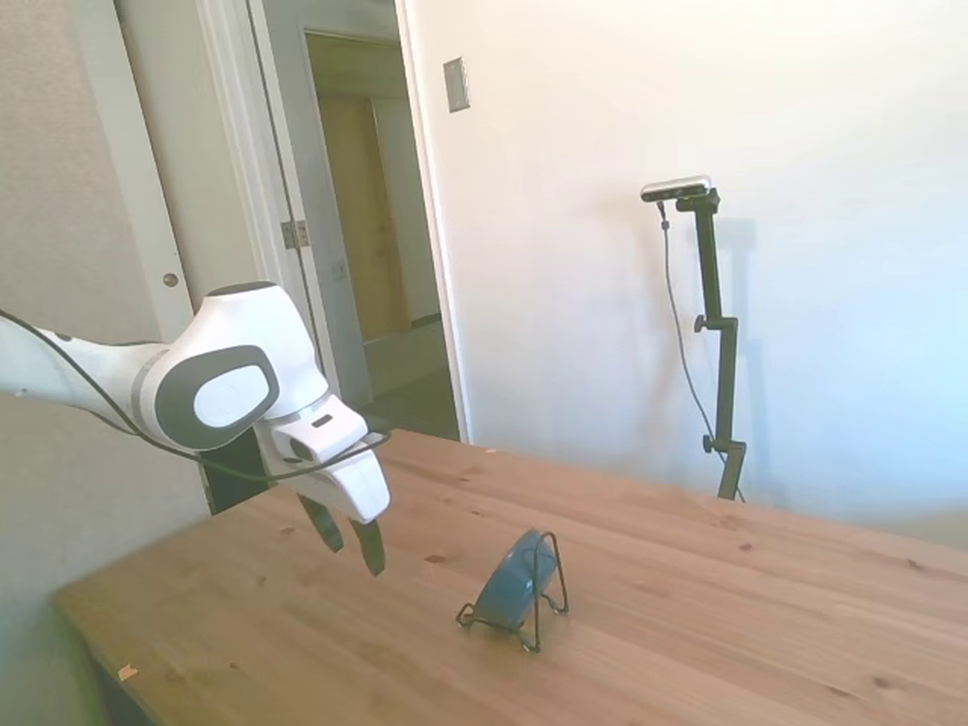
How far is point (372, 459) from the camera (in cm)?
60.6
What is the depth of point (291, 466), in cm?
67.6
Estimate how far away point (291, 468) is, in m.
0.68
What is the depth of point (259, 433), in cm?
61.7
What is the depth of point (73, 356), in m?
0.54
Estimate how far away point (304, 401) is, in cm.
60.3
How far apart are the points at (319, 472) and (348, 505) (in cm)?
5.1
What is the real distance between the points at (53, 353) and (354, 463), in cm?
28.2
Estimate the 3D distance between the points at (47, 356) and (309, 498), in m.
0.31
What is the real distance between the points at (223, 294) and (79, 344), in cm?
13.7
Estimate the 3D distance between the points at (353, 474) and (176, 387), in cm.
18.1
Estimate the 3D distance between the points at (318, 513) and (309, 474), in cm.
9.4
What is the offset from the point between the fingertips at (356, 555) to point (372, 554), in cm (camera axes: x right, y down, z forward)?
2.9, -1.7, -4.7
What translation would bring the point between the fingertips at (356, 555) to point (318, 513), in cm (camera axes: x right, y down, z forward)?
-4.7, -5.0, 0.4
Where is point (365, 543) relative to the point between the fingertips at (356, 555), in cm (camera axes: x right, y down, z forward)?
2.3, -3.3, -6.0
